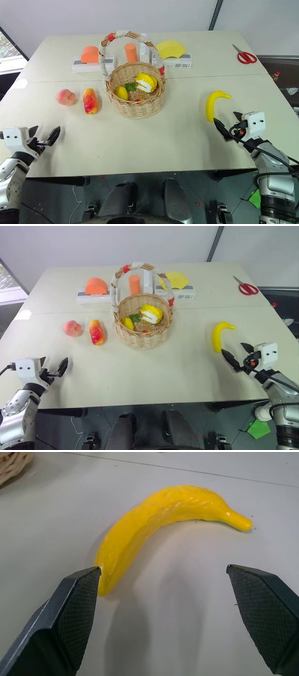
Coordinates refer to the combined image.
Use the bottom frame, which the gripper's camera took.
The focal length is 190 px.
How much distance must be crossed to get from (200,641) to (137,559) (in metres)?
0.07

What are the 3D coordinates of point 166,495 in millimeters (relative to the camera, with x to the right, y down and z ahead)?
(16, -57, 154)

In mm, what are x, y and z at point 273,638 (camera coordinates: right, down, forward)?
(46, 27, 66)

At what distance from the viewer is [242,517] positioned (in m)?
0.17

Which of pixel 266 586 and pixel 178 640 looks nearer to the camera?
pixel 266 586

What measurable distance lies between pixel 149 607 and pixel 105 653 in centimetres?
3.8

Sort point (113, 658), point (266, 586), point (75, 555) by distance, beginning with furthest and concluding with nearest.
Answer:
point (75, 555) > point (113, 658) > point (266, 586)

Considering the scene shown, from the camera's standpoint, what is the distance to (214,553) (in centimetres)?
15.6

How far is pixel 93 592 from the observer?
0.290 ft

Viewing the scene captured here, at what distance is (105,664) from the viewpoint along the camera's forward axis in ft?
0.32

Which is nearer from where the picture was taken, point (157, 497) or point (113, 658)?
point (113, 658)

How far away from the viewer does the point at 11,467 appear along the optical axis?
0.20 m

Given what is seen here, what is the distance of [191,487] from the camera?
0.16 meters

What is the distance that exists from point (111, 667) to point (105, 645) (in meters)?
0.01

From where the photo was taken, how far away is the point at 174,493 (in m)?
0.16

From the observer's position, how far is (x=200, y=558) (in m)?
0.15

